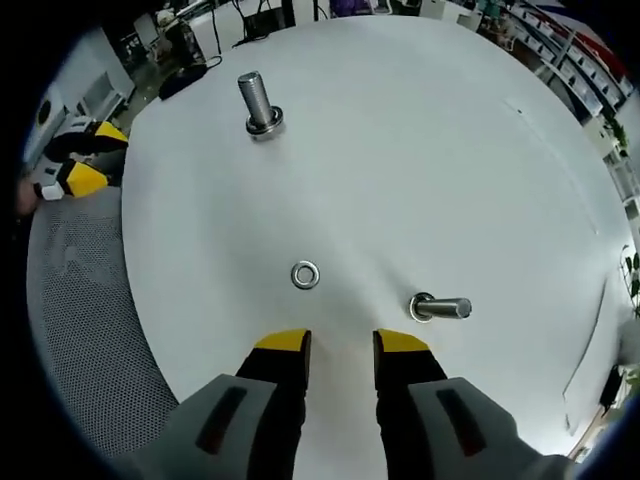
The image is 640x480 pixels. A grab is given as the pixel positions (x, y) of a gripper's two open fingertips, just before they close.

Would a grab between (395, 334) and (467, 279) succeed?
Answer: Yes

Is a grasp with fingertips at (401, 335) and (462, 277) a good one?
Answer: Yes

